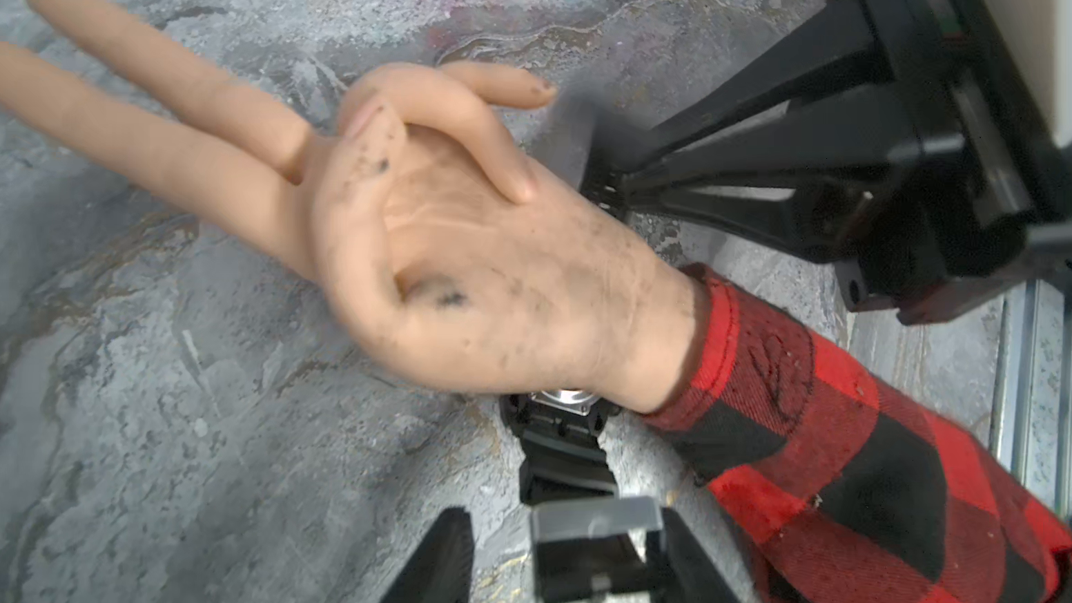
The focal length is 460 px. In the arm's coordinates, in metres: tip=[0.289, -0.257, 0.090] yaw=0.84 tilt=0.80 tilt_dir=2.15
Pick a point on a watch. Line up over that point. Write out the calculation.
Watch: at (562, 426)
Going straight down, the gripper lands at: (559, 536)
Error right in the picture ≈ 0.011 m
Error up in the picture ≈ 0.021 m
Picture right, in the arm's axes = (cos(yaw), sin(yaw)) = (cos(0.84), sin(0.84)) = (0.667, 0.745)
Picture up, in the arm's axes = (-sin(yaw), cos(yaw)) = (-0.745, 0.667)
Move = error right · picture right + error up · picture up = 0.011 · (0.667, 0.745) + 0.021 · (-0.745, 0.667) = (-0.008, 0.022) m
New position = tip + move = (0.289, -0.257) + (-0.008, 0.022) = (0.281, -0.235) m
Length of the move = √((-0.008)² + 0.022²) = 0.023 m
Lined up already (within 0.02 m)? 0.023 ≥ 0.02, so no
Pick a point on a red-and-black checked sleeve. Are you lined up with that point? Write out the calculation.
Red-and-black checked sleeve: at (875, 454)
Going straight down, the gripper lands at: (559, 536)
Error right in the picture ≈ 0.114 m
Error up in the picture ≈ 0.012 m
Picture right, in the arm's axes = (cos(yaw), sin(yaw)) = (cos(0.84), sin(0.84)) = (0.667, 0.745)
Picture up, in the arm's axes = (-sin(yaw), cos(yaw)) = (-0.745, 0.667)
Move = error right · picture right + error up · picture up = 0.114 · (0.667, 0.745) + 0.012 · (-0.745, 0.667) = (0.067, 0.093) m
New position = tip + move = (0.289, -0.257) + (0.067, 0.093) = (0.356, -0.164) m
Length of the move = √(0.067² + 0.093²) = 0.115 m
Lined up (within 0.02 m)? 0.115 ≥ 0.02, so no
